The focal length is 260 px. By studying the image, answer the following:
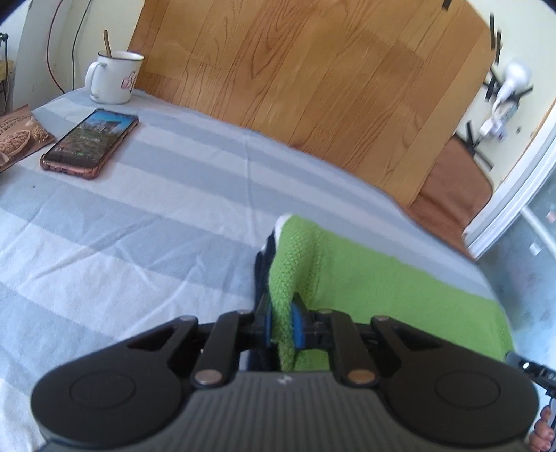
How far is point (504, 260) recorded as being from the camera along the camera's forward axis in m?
0.603

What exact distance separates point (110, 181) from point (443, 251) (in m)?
0.638

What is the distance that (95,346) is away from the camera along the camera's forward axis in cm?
11.6

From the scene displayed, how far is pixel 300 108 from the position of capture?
47.2 cm

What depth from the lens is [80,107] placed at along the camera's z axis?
0.867ft

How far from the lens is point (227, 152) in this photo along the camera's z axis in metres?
0.354

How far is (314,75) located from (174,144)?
0.305m

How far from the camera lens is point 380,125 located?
50.0cm

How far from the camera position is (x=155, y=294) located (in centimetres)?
16.2

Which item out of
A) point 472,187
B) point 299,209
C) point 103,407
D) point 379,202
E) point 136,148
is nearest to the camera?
point 103,407

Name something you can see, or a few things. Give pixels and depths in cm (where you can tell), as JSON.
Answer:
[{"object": "dark garment", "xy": [262, 264]}, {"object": "green knit garment", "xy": [382, 285]}, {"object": "snack packet", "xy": [17, 136]}, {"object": "wooden panel", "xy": [313, 87], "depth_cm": 44.4}, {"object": "brown cushion", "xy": [452, 184], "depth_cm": 60.6}, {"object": "white mug", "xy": [113, 82], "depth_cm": 28.6}]

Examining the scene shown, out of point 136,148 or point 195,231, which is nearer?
point 195,231

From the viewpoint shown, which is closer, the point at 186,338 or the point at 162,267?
the point at 186,338

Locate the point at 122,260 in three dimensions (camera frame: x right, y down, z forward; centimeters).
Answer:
(-11.6, 1.5, 16.5)

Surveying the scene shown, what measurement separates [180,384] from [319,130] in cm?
53.3

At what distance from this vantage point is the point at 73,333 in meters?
0.112

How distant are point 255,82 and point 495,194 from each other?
808 millimetres

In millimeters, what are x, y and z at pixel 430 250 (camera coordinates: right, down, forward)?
(312, 20, 483)
